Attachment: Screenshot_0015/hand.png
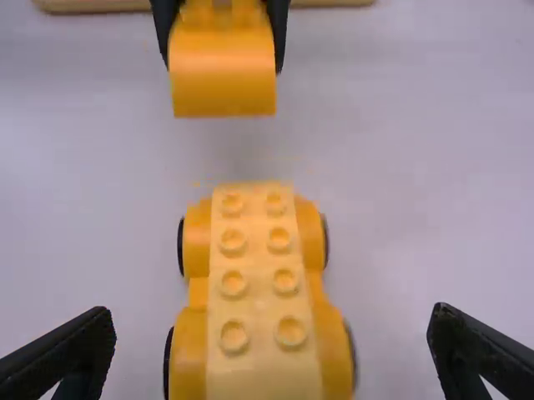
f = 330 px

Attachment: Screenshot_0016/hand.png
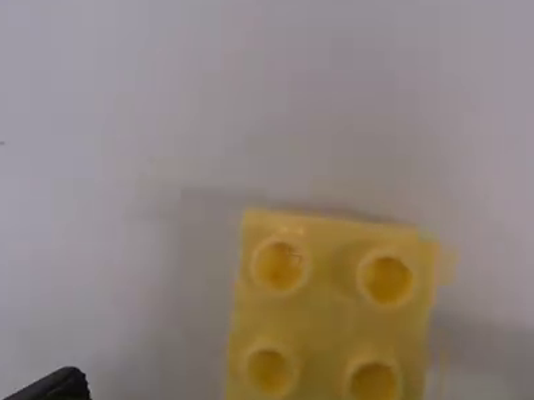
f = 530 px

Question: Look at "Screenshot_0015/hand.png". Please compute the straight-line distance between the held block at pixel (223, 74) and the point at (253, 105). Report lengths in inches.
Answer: 0.5 inches

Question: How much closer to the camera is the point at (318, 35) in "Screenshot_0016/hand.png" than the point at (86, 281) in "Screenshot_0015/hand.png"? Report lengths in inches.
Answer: 1.7 inches

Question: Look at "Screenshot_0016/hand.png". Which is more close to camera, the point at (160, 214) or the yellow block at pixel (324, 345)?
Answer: The yellow block at pixel (324, 345)

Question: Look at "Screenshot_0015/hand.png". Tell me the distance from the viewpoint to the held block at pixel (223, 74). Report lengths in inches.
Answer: 3.9 inches

